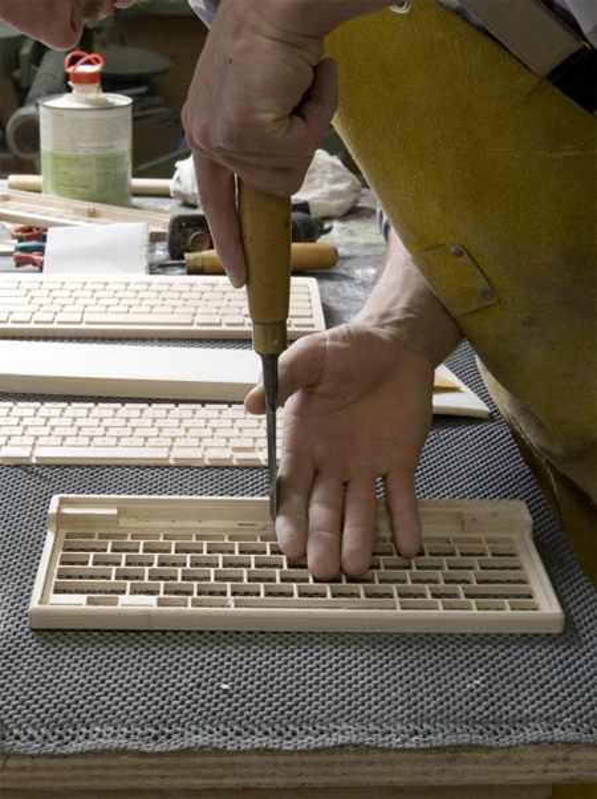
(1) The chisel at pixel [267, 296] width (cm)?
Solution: Approximately 2.4 cm.
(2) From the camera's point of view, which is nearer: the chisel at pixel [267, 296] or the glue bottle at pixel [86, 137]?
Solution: The chisel.
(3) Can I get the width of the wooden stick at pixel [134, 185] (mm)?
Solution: Approximately 15 mm.
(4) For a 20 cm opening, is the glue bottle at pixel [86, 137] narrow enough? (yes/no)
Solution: Yes.
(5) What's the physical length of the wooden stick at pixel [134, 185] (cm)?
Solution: Approximately 16.9 cm.
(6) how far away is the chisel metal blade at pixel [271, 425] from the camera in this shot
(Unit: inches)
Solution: Approximately 42.6 in.
